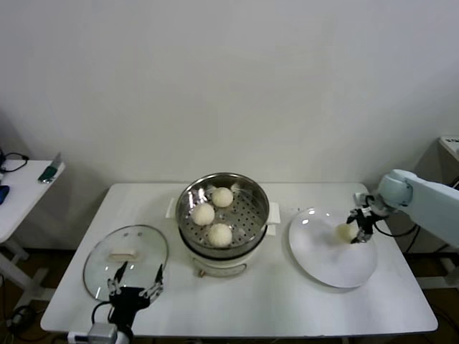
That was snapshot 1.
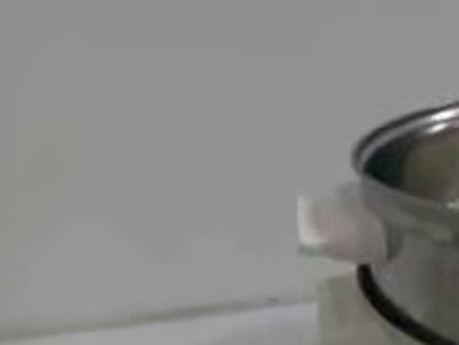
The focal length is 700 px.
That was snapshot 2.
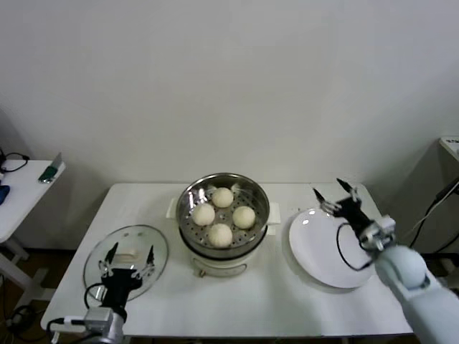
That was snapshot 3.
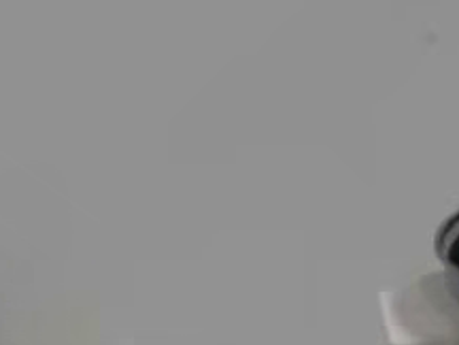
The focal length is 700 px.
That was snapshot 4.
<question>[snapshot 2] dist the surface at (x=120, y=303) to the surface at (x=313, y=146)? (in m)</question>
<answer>0.258m.</answer>
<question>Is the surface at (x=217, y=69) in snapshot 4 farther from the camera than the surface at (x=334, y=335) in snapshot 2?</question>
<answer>Yep.</answer>
